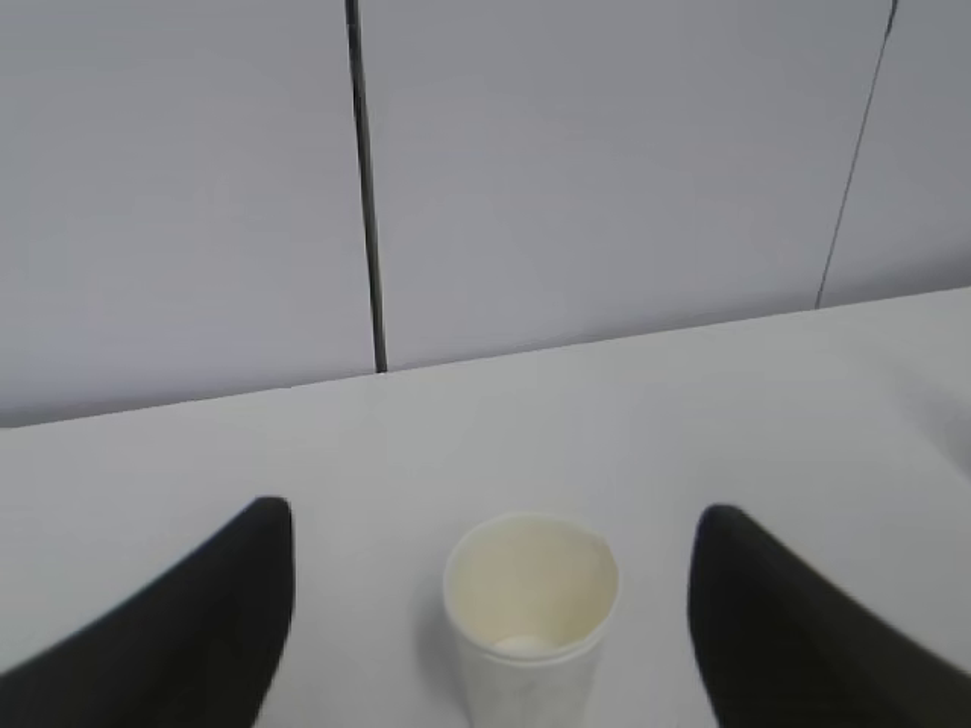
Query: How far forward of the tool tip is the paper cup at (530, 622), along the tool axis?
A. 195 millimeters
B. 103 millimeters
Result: A.
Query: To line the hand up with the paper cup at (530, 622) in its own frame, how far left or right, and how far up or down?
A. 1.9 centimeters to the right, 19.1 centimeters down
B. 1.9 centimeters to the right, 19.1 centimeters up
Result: A.
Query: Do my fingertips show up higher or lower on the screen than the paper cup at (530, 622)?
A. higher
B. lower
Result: A.
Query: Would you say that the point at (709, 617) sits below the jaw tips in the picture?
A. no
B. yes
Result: B.
